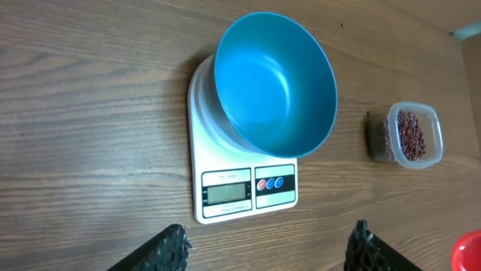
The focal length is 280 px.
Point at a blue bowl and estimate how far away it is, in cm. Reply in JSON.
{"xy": [275, 82], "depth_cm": 38.1}
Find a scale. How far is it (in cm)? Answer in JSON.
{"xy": [245, 178], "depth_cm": 36.1}
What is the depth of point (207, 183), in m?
0.33
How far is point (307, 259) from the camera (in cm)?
42.3
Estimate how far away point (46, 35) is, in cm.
28.1
